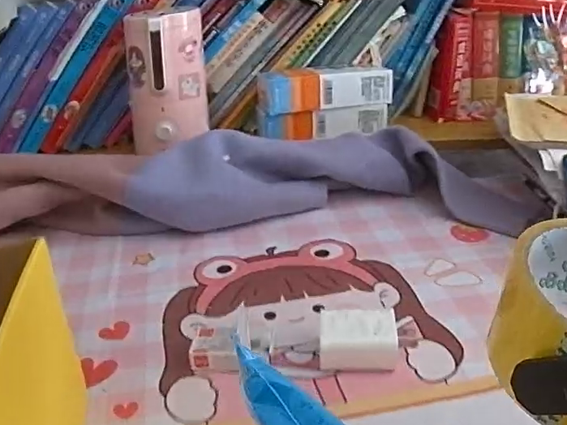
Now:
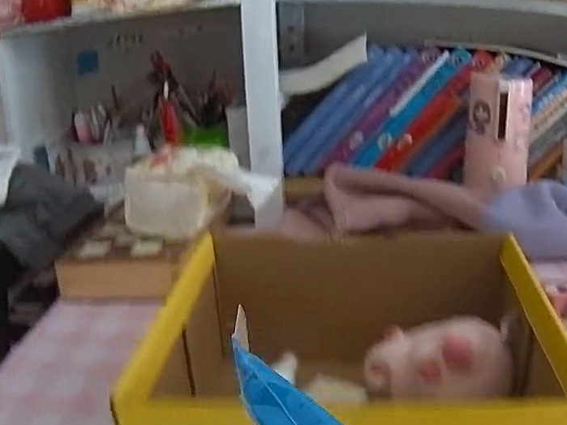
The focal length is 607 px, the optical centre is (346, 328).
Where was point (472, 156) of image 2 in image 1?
[136, 115]
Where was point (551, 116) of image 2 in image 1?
[246, 47]
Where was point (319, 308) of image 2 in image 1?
out of view
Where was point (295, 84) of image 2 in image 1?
out of view
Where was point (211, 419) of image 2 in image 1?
out of view
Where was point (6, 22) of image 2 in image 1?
out of view
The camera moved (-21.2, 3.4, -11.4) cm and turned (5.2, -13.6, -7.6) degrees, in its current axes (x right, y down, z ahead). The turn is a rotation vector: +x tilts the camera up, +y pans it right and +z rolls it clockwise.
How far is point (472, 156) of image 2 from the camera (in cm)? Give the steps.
In image 1: (136, 115)
Lens distortion: too large to triangulate
Depth ≈ 75.7 cm
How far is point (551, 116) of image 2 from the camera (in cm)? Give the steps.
In image 1: (246, 47)
Lens distortion: too large to triangulate
Depth ≈ 78.2 cm
